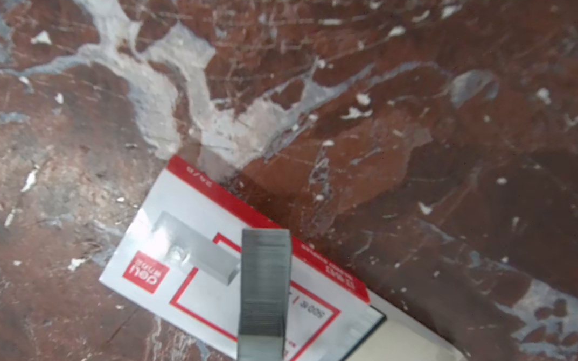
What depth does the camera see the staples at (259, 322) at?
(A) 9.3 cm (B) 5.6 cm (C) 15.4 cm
A

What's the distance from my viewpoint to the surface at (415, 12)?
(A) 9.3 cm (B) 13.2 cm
A

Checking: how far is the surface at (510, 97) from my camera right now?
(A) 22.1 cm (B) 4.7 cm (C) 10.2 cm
C

